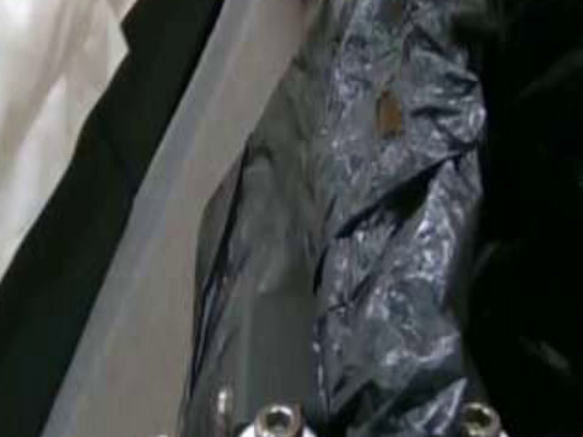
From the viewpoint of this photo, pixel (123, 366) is 0.521m away.
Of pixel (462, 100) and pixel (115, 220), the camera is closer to pixel (462, 100).
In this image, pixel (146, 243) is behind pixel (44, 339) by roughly 0.129m.
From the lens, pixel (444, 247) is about 0.109m away.
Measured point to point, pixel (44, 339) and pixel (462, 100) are 0.410m apart.
